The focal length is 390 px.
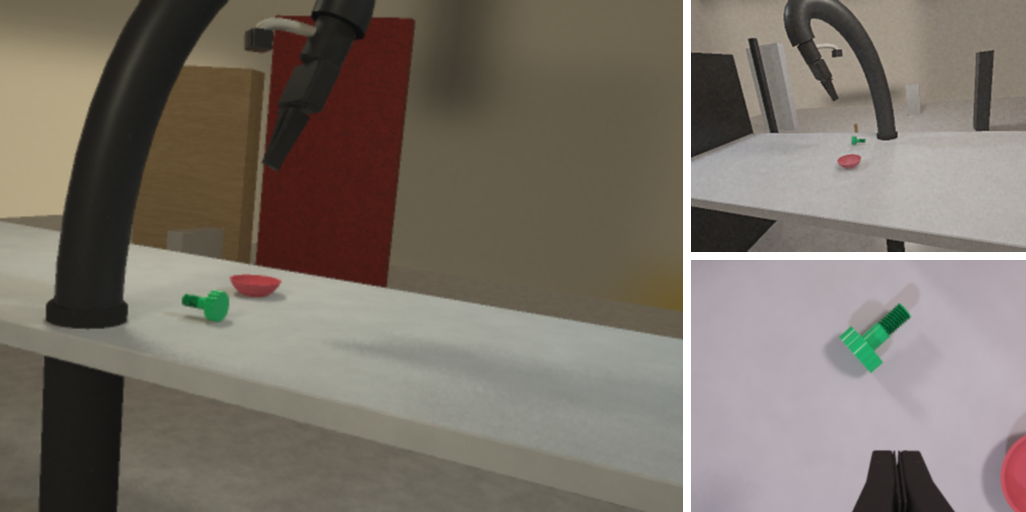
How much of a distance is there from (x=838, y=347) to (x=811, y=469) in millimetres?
105

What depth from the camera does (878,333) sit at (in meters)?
0.303

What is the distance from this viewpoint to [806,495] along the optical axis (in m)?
0.332

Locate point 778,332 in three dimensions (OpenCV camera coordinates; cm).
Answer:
(-6.8, -4.5, 33.7)

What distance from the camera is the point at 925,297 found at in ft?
1.076

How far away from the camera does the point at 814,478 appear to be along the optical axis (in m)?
0.332

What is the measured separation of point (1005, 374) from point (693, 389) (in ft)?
0.869

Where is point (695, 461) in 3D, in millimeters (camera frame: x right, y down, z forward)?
(-140, 65, 340)

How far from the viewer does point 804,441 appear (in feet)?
1.093

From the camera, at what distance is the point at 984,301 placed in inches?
12.77

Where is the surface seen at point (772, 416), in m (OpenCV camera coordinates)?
(-0.073, 0.026, 0.336)

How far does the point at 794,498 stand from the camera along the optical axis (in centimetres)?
33.3

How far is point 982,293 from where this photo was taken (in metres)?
0.325

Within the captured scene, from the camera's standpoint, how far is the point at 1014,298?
1.058 feet

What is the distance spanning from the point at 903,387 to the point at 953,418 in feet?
0.159
